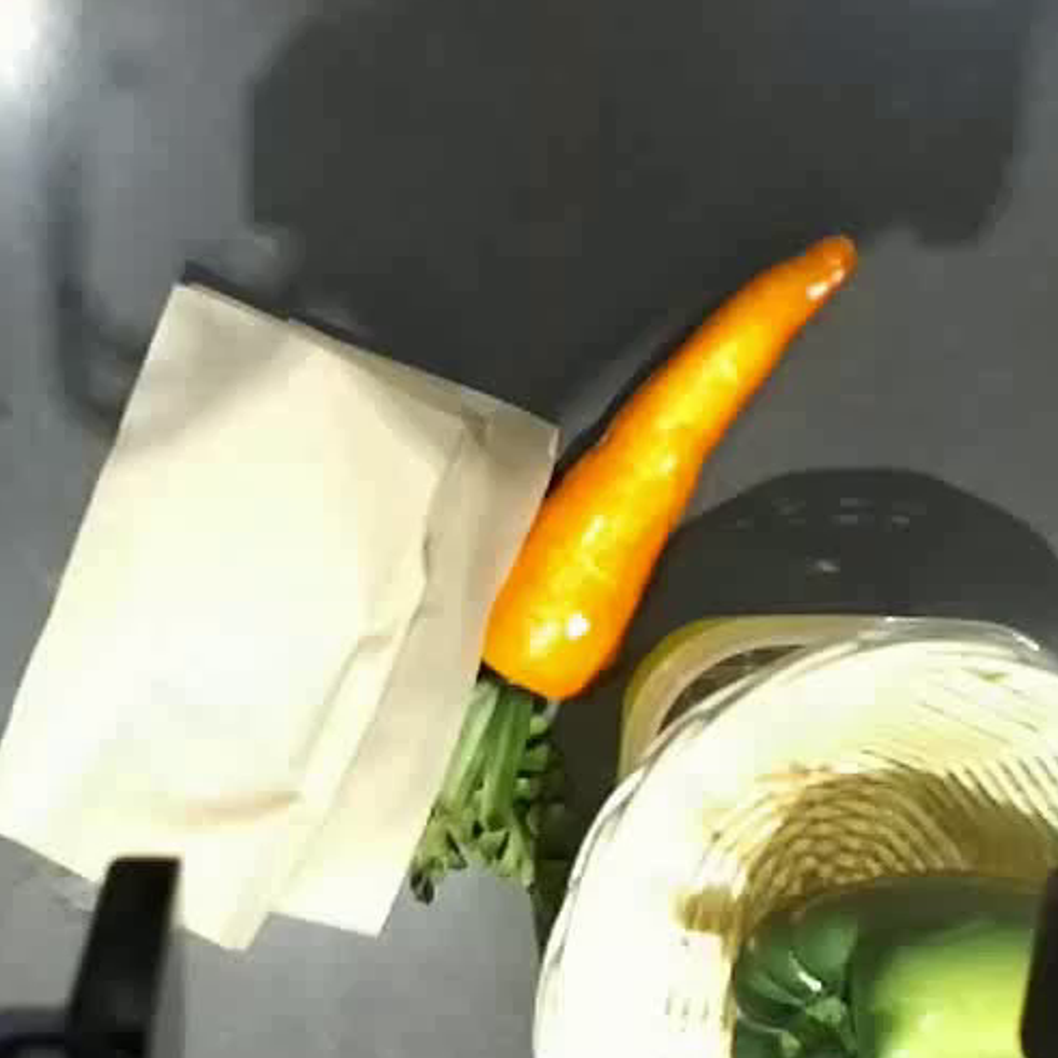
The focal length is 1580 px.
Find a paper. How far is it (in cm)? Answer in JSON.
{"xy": [317, 490], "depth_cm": 41.8}
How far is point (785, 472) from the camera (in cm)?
43.2
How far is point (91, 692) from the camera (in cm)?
44.9
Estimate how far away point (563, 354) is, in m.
0.427
